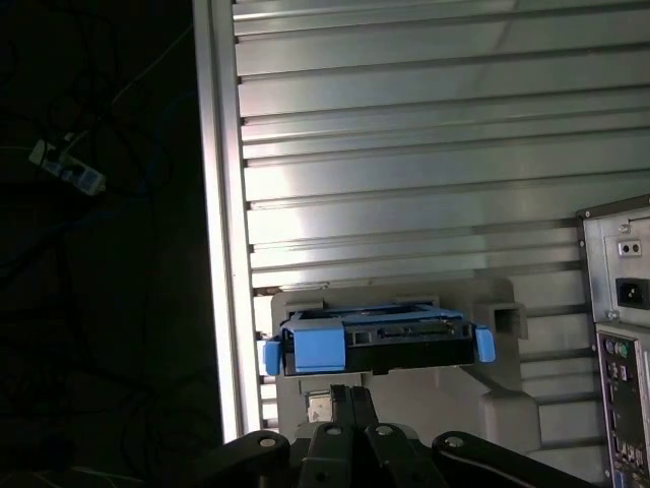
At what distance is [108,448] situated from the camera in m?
1.177

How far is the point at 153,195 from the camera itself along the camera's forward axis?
1206 mm

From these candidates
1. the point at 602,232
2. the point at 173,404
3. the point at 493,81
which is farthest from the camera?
the point at 173,404

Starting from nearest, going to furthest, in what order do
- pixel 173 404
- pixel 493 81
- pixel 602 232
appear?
pixel 602 232, pixel 493 81, pixel 173 404

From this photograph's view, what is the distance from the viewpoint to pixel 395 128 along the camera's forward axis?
14.72 inches

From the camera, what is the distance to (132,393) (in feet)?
3.869

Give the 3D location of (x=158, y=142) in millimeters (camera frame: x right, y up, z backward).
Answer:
(-505, 323, -1215)

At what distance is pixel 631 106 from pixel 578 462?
331mm

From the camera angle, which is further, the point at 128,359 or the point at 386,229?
the point at 128,359

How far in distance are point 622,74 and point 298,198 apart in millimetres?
327

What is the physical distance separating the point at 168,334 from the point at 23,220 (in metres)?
0.553

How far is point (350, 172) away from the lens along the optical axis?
372 millimetres

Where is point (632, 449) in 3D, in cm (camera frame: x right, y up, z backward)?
(24.6, -16.1, -31.9)

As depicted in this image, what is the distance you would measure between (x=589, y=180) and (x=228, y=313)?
1.170 ft

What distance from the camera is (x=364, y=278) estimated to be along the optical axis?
36.8 cm

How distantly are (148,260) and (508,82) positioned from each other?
1095 mm

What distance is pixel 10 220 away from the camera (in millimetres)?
1188

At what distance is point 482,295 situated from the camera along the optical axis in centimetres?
36.2

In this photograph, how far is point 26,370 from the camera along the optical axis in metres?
1.177

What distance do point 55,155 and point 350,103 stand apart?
3.844 feet

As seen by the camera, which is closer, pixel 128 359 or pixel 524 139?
pixel 524 139

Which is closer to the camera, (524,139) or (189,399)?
(524,139)

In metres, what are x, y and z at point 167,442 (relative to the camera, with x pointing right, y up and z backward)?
(-0.467, -0.572, -1.178)
